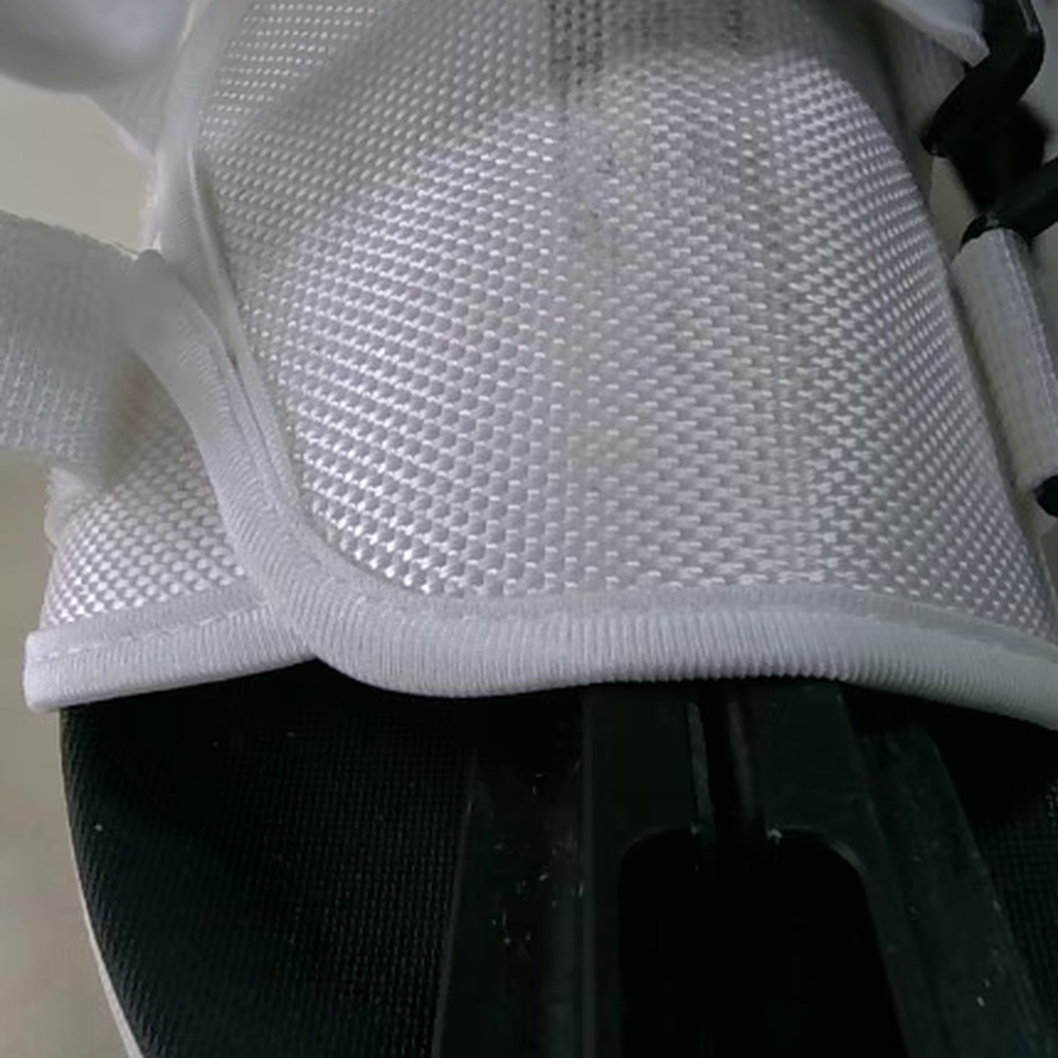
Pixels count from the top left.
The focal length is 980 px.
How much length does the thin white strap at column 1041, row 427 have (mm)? It's 26 mm long.
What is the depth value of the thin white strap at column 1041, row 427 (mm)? Looks like 98 mm.
